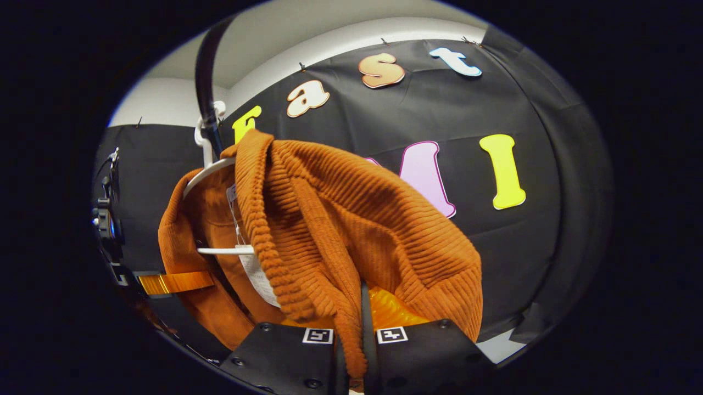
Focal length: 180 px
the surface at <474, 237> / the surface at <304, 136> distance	82 cm.
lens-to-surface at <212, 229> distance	16 cm.
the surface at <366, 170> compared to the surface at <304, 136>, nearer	The surface at <366, 170>.
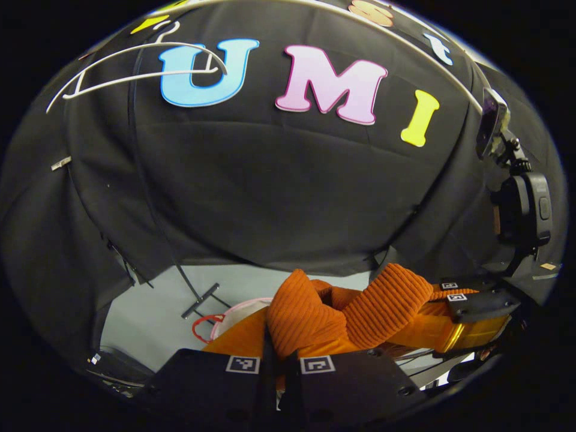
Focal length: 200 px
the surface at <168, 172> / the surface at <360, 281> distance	126 cm.
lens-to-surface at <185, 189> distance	67 cm.
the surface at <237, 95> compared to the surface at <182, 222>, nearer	The surface at <237, 95>.
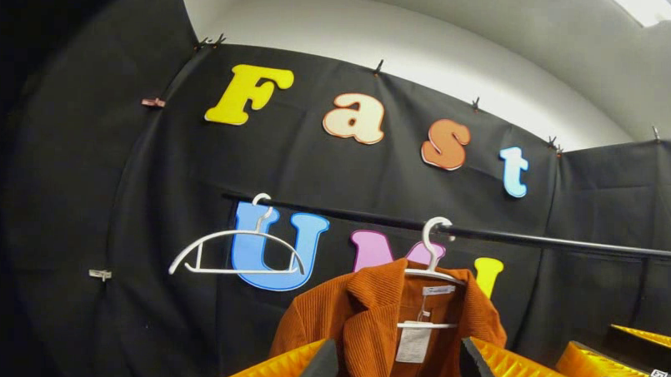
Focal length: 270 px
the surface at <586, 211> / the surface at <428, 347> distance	95 cm.
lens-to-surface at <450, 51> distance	165 cm.
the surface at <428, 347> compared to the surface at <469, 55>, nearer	The surface at <428, 347>.
